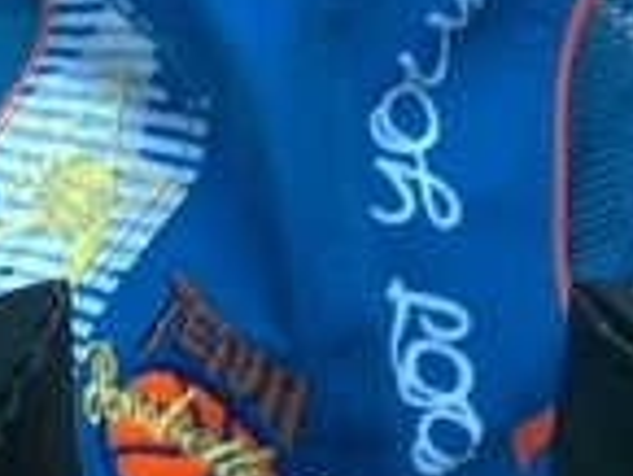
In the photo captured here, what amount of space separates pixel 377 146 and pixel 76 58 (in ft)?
0.181

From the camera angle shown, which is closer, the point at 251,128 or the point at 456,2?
the point at 251,128

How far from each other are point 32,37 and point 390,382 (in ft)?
0.283

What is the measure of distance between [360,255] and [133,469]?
0.051m

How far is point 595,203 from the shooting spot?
0.154 meters

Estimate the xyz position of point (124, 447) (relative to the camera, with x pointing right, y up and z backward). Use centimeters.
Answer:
(-3.0, -3.3, -14.6)

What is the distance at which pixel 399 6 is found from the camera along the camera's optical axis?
0.443 ft

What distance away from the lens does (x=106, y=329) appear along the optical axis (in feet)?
0.474

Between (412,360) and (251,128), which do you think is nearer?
(251,128)

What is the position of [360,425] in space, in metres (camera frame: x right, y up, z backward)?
(0.006, -0.026, -0.133)

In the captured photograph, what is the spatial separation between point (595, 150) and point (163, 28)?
0.234 ft

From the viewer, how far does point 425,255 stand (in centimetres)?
14.2

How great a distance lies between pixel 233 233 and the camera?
13.5 centimetres

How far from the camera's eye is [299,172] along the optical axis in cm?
11.9

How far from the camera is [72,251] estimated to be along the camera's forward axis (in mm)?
152

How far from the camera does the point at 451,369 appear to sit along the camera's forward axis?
0.144m
